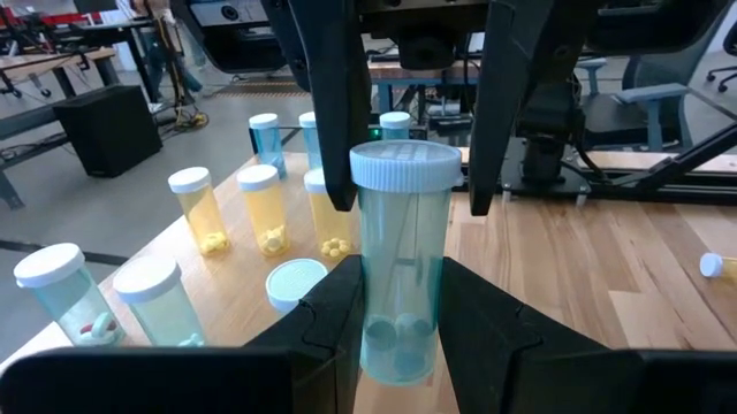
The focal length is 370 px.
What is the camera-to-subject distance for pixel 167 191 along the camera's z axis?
8.166ft

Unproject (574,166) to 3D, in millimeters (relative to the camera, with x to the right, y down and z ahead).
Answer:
(326, -71, 595)

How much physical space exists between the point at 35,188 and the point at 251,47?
3.497m

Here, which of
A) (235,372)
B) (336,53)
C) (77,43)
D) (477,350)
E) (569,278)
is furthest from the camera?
(77,43)

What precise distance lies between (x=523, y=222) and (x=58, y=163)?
150.44 inches

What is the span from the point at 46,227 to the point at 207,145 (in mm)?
1286

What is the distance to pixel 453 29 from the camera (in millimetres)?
151

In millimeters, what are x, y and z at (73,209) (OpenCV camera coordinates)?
(-1910, -2, 2366)

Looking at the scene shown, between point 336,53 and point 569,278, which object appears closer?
point 336,53

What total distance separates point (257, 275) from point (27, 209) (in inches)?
121.07

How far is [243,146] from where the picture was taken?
308.3cm

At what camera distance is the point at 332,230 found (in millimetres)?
253

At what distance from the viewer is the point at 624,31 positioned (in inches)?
4.59

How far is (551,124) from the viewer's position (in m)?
0.527

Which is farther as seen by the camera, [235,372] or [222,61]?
[222,61]

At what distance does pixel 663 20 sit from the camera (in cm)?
11.1

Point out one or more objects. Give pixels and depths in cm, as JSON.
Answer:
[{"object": "blue-grey medicine bottle", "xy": [397, 265], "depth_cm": 9.2}, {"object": "loose white cap", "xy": [294, 282], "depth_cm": 15.5}]

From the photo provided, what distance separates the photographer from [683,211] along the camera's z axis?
51.5 centimetres
